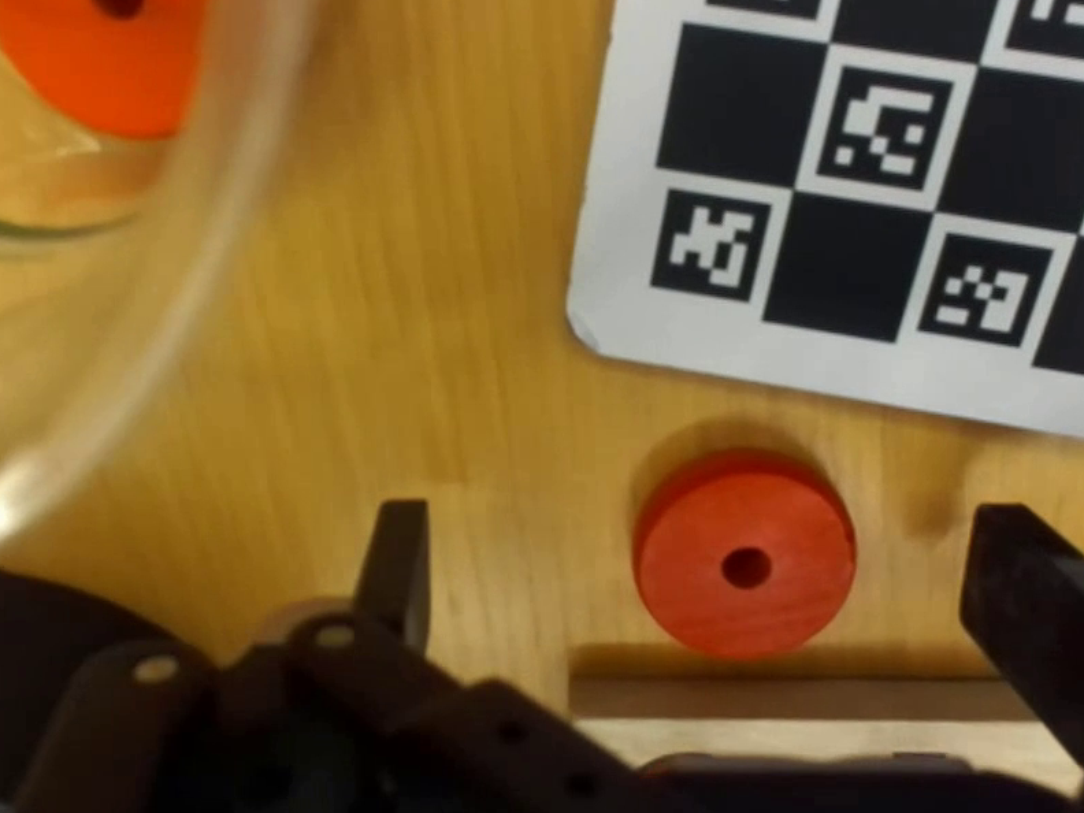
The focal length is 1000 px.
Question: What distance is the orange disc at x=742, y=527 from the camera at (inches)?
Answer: 6.4 in

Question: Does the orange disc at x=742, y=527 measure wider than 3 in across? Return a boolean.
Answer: False

